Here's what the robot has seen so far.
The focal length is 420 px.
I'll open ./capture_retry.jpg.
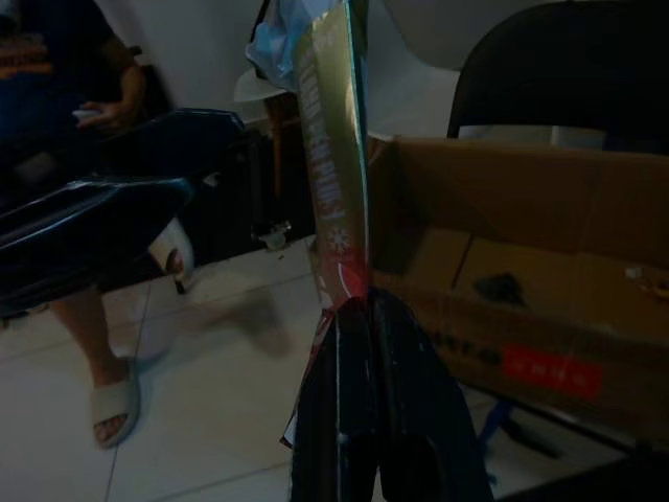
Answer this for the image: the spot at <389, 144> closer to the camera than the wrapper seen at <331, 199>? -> no
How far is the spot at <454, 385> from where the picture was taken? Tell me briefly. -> Roughly 75 mm.
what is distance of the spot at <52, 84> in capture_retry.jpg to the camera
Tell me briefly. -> 979 mm or so.
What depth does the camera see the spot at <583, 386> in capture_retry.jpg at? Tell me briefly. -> Close to 406 mm.
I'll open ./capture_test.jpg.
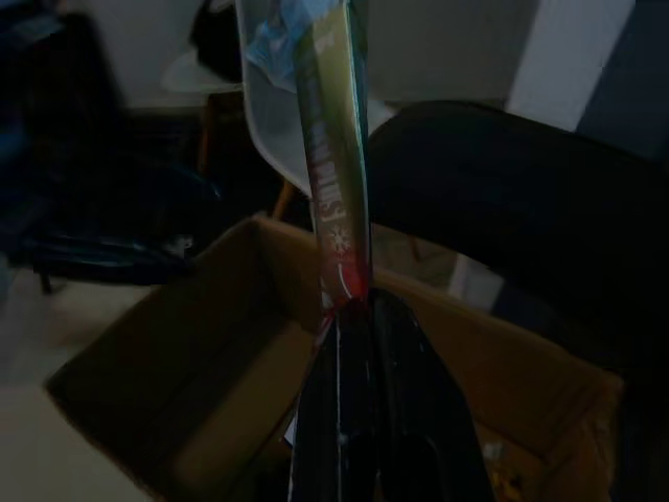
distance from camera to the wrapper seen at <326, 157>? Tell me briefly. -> Looks like 120 mm.
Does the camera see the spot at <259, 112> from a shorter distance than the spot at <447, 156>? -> no
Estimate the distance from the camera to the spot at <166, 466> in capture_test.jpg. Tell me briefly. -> I'd say 416 mm.
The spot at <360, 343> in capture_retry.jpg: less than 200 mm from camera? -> yes
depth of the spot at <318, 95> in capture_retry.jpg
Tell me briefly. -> 120 mm.
